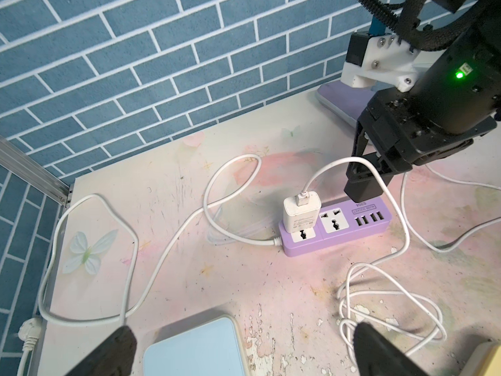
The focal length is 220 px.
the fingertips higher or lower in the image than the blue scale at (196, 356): Higher
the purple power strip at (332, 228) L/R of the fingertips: Right
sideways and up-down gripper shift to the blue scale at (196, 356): Left: 5.8 cm; down: 20.2 cm
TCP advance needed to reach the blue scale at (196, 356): 10.6 cm
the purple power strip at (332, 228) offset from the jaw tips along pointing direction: 21.5 cm
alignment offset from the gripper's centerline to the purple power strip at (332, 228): Right: 13.1 cm; down: 9.8 cm
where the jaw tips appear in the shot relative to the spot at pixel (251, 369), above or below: Above
